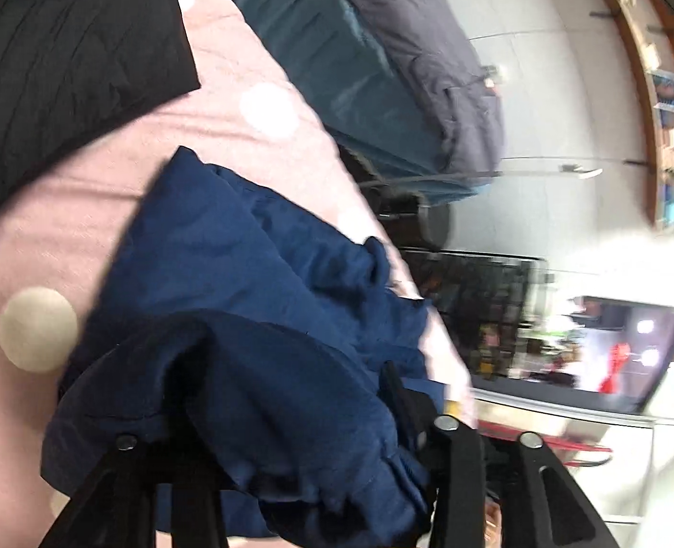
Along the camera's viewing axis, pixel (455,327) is 119.3 cm out.
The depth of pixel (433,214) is 119.1 cm.
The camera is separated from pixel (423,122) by 68.0 cm.
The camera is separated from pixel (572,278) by 124.0 cm.
